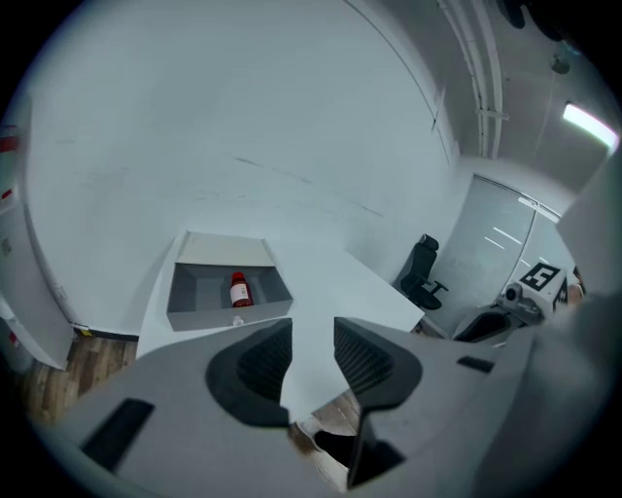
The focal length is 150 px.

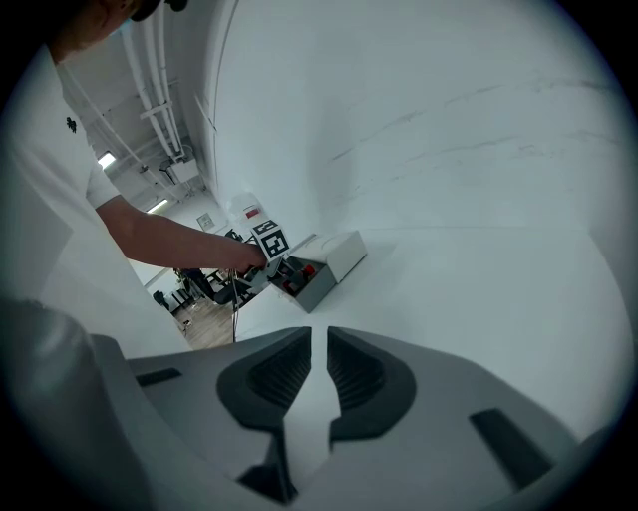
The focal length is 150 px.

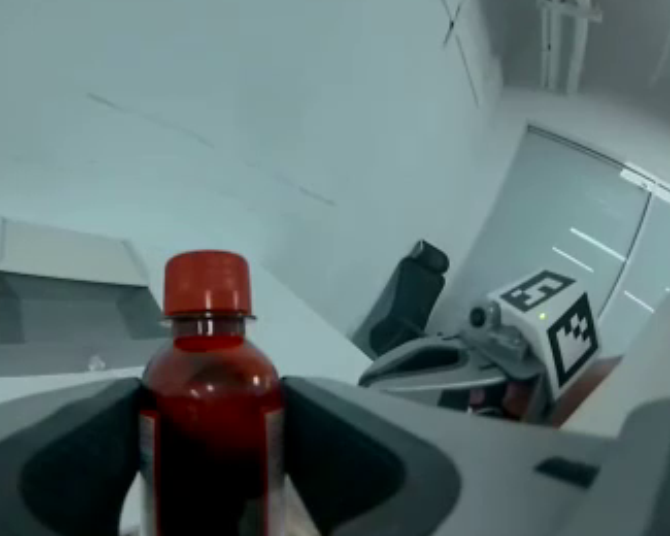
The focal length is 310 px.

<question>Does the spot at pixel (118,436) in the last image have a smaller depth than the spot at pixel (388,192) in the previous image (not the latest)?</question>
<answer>yes</answer>
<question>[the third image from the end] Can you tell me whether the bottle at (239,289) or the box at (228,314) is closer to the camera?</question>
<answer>the box</answer>
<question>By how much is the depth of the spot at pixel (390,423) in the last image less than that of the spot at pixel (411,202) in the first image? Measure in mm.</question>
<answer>1070 millimeters</answer>
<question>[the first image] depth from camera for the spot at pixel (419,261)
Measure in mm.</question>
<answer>1793 millimeters</answer>
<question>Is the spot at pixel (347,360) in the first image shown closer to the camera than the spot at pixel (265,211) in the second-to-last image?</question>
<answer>yes</answer>
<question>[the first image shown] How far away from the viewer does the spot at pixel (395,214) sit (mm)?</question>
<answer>1090 millimeters</answer>
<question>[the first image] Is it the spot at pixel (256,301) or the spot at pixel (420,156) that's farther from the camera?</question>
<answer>the spot at pixel (420,156)</answer>
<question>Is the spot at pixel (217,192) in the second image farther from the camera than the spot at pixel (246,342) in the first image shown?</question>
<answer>yes</answer>
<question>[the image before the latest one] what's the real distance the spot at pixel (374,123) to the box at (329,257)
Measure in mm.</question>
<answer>385 millimeters</answer>
